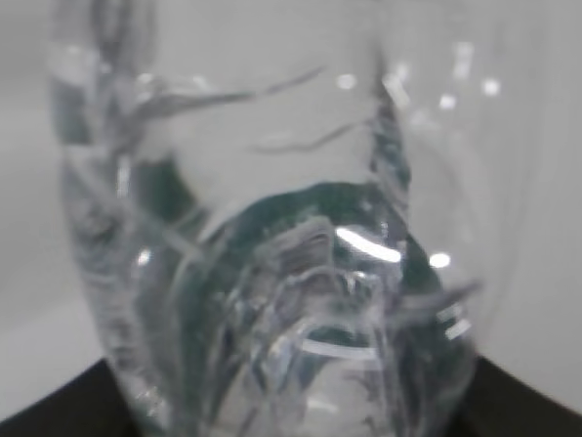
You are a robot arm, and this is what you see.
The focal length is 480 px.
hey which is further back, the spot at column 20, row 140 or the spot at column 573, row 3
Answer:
It would be the spot at column 573, row 3.
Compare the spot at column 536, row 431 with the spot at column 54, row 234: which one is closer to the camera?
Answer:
The spot at column 536, row 431 is nearer.
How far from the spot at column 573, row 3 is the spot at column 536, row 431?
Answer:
0.428 m
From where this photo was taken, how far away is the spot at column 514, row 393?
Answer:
It's 0.073 m away.
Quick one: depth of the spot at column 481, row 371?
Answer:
Roughly 0.080 m.
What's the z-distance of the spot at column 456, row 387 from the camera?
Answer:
It's about 0.075 m away.
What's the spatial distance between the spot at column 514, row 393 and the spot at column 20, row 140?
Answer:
~0.241 m
